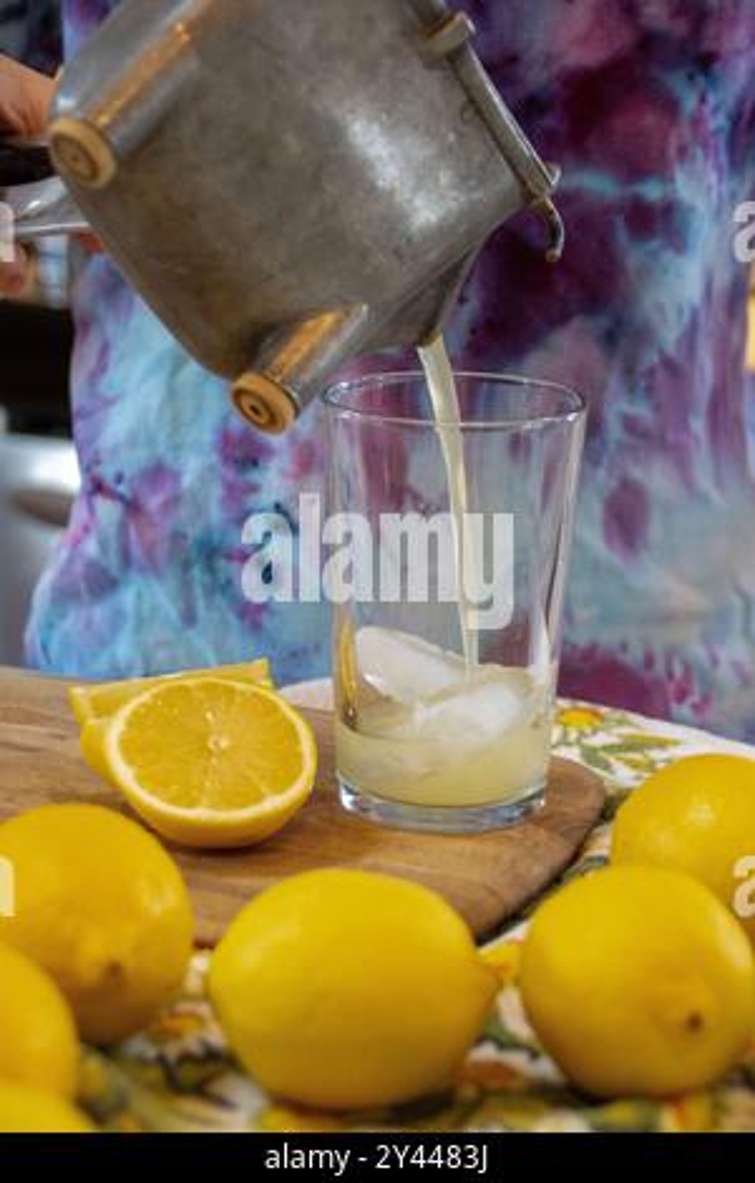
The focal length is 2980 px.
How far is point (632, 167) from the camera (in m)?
1.084
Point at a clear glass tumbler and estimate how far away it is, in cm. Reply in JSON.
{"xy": [446, 595], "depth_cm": 96.6}
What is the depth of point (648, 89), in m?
1.079
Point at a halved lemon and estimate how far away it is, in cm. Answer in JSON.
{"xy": [207, 761], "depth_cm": 94.9}
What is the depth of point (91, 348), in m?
1.185
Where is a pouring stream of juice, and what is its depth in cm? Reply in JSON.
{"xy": [454, 487], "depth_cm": 94.8}
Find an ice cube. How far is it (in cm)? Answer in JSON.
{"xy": [464, 711], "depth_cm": 96.7}
